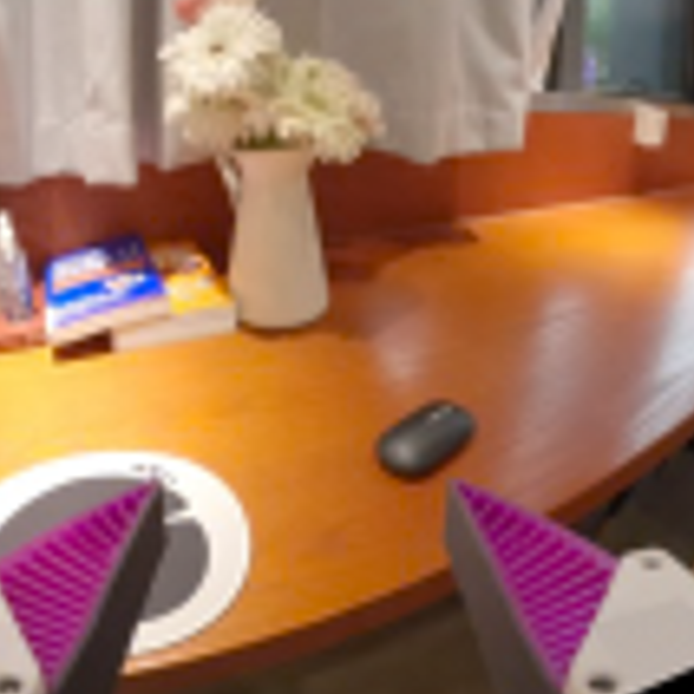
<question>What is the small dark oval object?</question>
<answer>A computer mouse</answer>
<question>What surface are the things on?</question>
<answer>A curved wooden tabletop</answer>
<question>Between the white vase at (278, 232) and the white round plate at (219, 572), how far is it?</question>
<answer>39.3 centimeters</answer>
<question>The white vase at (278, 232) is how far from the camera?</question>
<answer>64.3 centimeters</answer>
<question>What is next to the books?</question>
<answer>A white vase of flowers is next to the books.</answer>
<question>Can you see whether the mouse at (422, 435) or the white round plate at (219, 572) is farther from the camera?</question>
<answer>the mouse</answer>
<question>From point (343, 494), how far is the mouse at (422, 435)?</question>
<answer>8.3 centimeters</answer>
